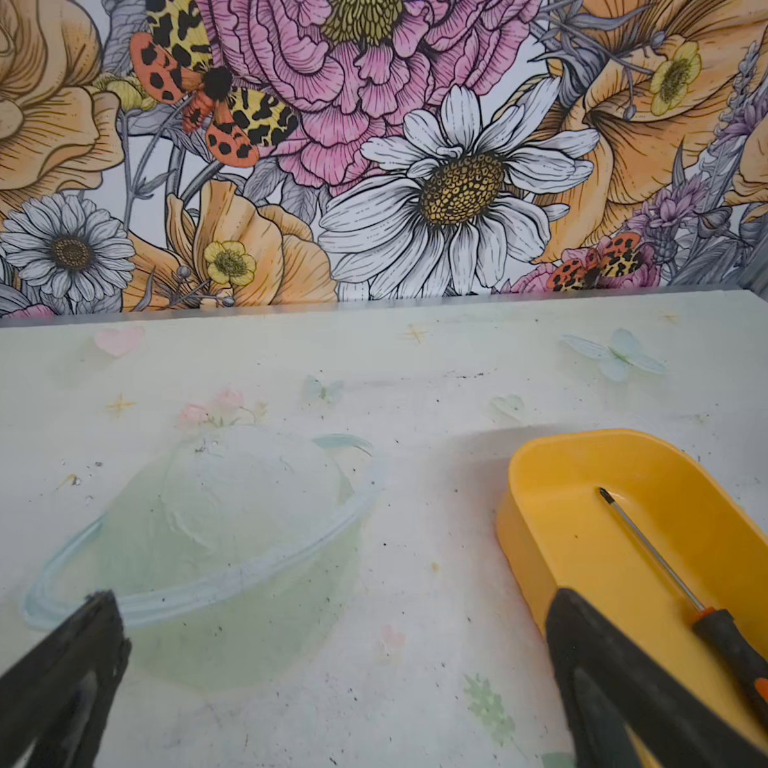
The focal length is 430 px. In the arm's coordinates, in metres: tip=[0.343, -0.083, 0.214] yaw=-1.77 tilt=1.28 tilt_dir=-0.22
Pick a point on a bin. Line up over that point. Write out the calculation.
Bin: at (535, 533)
Spot straight below the gripper: (309, 763)
Error right in the image ≈ 0.139 m
Error up in the image ≈ 0.104 m
Image right, in the arm's axes = (cos(yaw), sin(yaw)) = (cos(-1.77), sin(-1.77)) = (-0.198, -0.980)
Image up, in the arm's axes = (-sin(yaw), cos(yaw)) = (0.980, -0.198)
Move = error right * image right + error up * image up = 0.139 * (-0.198, -0.980) + 0.104 * (0.980, -0.198) = (0.074, -0.157) m
New position = tip + move = (0.343, -0.083) + (0.074, -0.157) = (0.417, -0.240) m
Length of the move = sqrt(0.074^2 + (-0.157)^2) = 0.174 m
Lined up already (within 0.02 m)? 0.174 >= 0.02, so no
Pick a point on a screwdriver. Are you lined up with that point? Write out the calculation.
Screwdriver: at (704, 614)
Spot straight below the gripper: (309, 763)
Error right in the image ≈ 0.275 m
Error up in the image ≈ 0.078 m
Image right, in the arm's axes = (cos(yaw), sin(yaw)) = (cos(-1.77), sin(-1.77)) = (-0.198, -0.980)
Image up, in the arm's axes = (-sin(yaw), cos(yaw)) = (0.980, -0.198)
Move = error right * image right + error up * image up = 0.275 * (-0.198, -0.980) + 0.078 * (0.980, -0.198) = (0.022, -0.285) m
New position = tip + move = (0.343, -0.083) + (0.022, -0.285) = (0.365, -0.368) m
Length of the move = sqrt(0.022^2 + (-0.285)^2) = 0.286 m
Lined up (within 0.02 m)? 0.286 >= 0.02, so no
